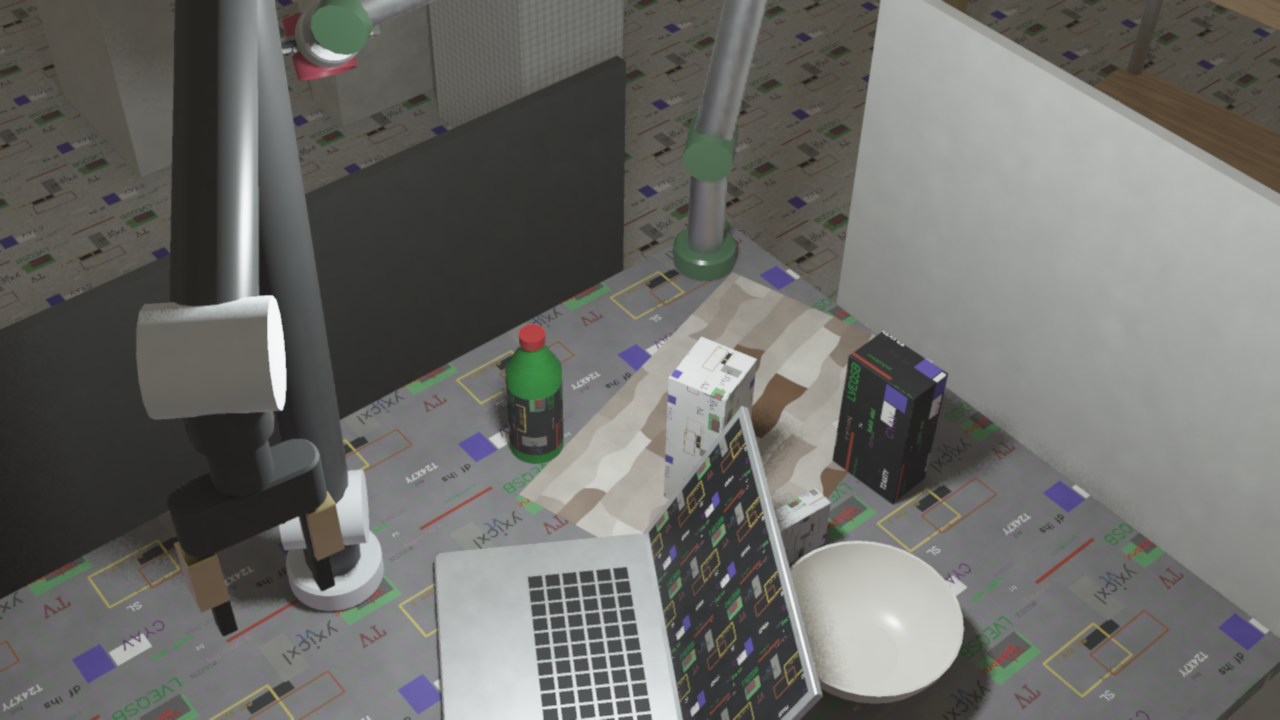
Distance between the bowl near 876,620 and the bottle near 534,399 please
Measure in feet. Digits only.
Answer:
1.5
Could you estimate how far the bottle near 534,399 is from the camera? Measure in feet. Digits only.
Answer:
5.8
Distance of the bowl near 876,620 from the lens? Measure in feet. Digits only.
Answer:
5.5
If I'm looking through this camera, how far away is the surface at 674,579? Measure in feet. Digits only.
Answer:
5.4
Distance from camera to the surface at 795,539 minus distance to the surface at 209,289: what is it? Measure in feet. Digits only.
Answer:
2.2
If I'm looking through this camera, how far away is the box near 703,404? Measure in feet. Digits only.
Answer:
5.5
i need the depth for the surface at 606,407
Measure in feet. Digits only.
Answer:
6.3
What depth does the camera see the surface at 606,510 at? Measure in feet. Digits only.
Answer:
5.9
